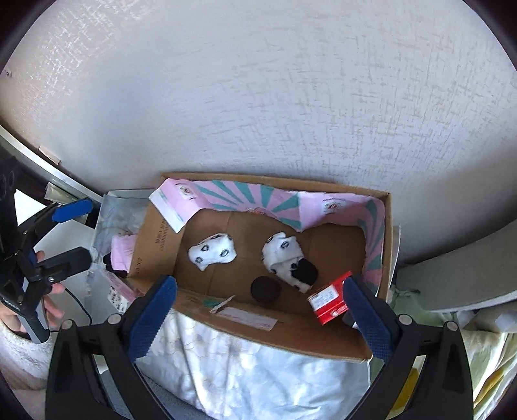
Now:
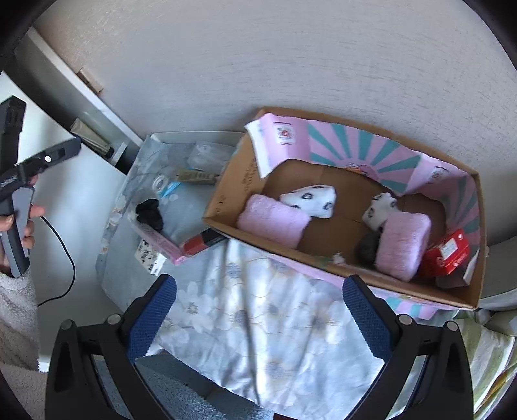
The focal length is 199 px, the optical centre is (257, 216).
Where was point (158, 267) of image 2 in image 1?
[124, 306]
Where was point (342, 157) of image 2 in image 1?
[237, 203]
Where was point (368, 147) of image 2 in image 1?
[250, 193]
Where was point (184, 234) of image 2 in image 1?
hidden
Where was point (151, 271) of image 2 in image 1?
[120, 309]
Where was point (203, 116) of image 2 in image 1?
[132, 182]
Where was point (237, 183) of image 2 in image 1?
[153, 243]
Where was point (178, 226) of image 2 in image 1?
hidden
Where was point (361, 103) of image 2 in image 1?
[226, 158]
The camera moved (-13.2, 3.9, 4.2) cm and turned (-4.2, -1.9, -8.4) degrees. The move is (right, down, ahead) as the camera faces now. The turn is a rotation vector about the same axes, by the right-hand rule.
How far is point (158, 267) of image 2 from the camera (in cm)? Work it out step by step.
Same point in image 1: (124, 306)
Lens distortion: too large to triangulate
Depth by eye ≈ 31.1 cm
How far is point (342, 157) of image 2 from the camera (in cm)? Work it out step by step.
Same point in image 1: (237, 203)
Lens distortion: too large to triangulate
Depth by eye ≈ 23.9 cm
